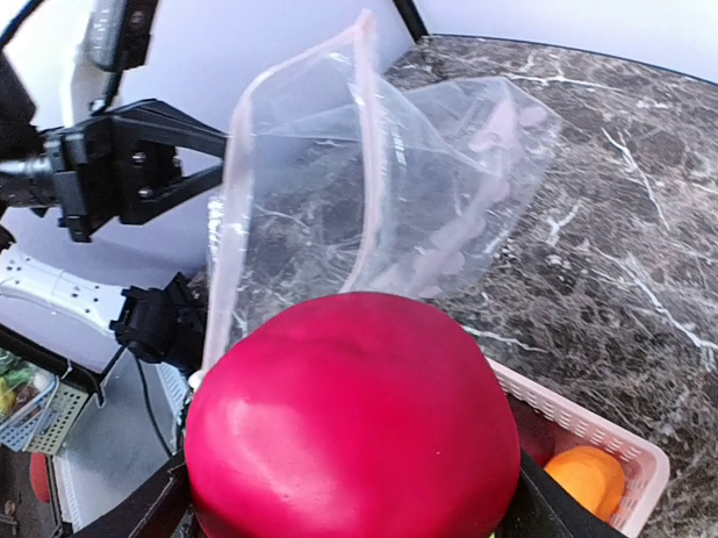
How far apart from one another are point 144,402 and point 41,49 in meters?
0.579

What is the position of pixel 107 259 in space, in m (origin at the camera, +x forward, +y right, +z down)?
(0.609, -0.446, -0.016)

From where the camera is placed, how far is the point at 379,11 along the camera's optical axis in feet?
2.340

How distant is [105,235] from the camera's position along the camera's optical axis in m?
0.593

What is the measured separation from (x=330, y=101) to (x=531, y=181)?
0.334 metres

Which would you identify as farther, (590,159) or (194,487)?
(590,159)

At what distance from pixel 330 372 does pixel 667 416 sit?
0.338 metres

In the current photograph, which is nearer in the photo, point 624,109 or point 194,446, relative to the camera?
point 194,446

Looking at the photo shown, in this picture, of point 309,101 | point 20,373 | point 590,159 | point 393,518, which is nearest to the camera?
point 393,518

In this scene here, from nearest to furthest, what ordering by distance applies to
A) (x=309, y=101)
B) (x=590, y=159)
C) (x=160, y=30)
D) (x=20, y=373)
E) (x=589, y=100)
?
1. (x=309, y=101)
2. (x=590, y=159)
3. (x=589, y=100)
4. (x=160, y=30)
5. (x=20, y=373)

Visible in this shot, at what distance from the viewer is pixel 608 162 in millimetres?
396

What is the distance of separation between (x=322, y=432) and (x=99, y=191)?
0.201 meters

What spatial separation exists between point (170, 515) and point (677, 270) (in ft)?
1.390

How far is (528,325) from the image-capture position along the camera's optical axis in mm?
358

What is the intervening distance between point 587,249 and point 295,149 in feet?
1.041

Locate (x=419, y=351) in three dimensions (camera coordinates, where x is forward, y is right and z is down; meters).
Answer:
(0.075, 0.012, 0.016)

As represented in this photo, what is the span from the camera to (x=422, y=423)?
2.52 inches

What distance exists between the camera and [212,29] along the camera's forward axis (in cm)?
54.4

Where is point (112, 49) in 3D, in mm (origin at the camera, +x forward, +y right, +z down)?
(158, -129, -115)

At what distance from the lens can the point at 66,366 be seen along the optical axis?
0.603 meters

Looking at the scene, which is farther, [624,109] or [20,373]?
[20,373]

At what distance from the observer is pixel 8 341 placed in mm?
505

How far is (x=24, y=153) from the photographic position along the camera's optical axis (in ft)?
0.636
